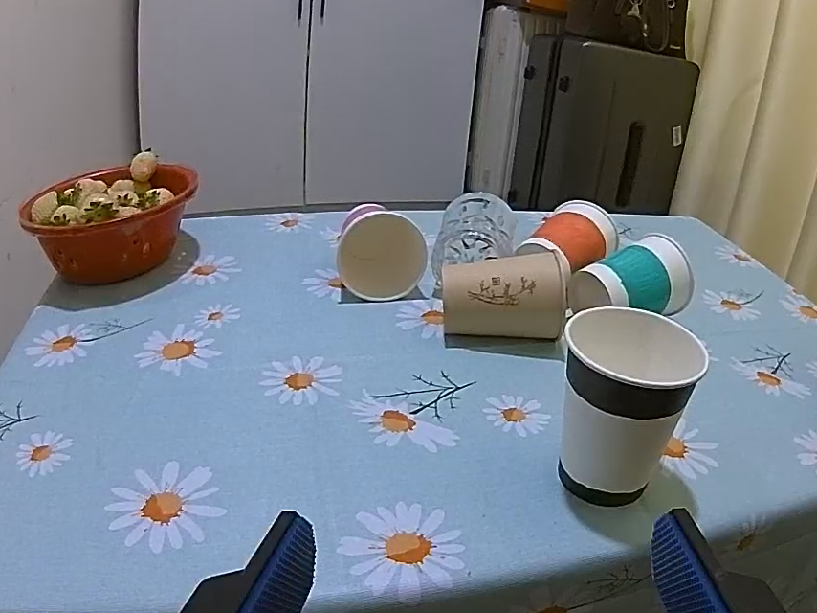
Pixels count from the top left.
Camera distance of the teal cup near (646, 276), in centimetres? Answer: 46.6cm
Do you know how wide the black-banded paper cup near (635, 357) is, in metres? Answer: 0.060m
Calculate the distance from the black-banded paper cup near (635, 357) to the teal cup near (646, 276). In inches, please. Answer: 7.1in
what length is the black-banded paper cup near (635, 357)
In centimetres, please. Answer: 10.8cm
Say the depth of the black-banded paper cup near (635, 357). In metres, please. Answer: 0.306m
